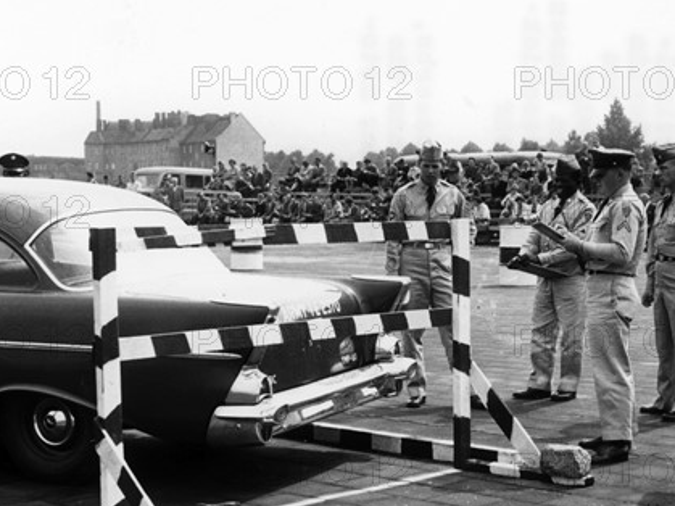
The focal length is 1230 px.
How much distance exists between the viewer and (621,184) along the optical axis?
7.44 meters

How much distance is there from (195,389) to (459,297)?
1.71 meters

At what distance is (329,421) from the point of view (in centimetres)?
839

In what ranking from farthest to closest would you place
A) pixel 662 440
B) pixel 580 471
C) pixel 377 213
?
pixel 377 213
pixel 662 440
pixel 580 471

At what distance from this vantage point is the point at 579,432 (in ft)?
26.5

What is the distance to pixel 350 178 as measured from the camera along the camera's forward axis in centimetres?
3960

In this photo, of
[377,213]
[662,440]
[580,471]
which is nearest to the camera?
[580,471]

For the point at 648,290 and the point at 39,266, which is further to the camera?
the point at 648,290

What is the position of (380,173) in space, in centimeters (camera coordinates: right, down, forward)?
(145, -265, 4100)

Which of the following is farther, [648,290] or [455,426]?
[648,290]

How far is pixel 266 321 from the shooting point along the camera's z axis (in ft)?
19.9

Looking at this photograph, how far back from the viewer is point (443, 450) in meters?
7.17

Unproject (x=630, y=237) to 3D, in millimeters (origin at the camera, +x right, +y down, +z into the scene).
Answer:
(1719, -90, 7218)

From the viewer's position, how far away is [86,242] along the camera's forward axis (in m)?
6.80

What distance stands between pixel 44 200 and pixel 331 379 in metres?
1.90

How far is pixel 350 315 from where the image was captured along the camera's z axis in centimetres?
694

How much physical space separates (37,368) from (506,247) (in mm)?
13002

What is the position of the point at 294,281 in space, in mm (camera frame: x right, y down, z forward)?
(-251, 163, 7123)

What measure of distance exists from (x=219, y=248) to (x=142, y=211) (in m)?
30.3

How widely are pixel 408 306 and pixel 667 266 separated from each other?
191 centimetres

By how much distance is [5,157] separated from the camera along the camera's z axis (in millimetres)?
9850

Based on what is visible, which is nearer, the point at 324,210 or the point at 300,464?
the point at 300,464

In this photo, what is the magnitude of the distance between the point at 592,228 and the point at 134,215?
8.99ft
